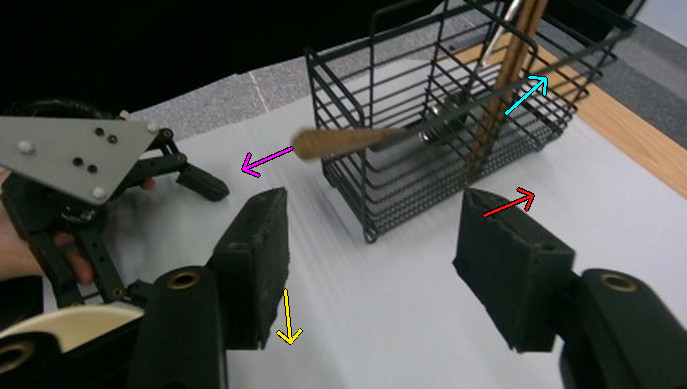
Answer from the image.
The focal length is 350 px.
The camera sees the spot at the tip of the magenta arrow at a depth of 333 millimetres.
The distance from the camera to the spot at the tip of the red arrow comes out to 308 millimetres.
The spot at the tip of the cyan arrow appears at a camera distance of 399 millimetres.
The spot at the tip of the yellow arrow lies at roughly 247 millimetres from the camera.
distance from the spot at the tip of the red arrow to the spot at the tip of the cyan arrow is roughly 173 millimetres
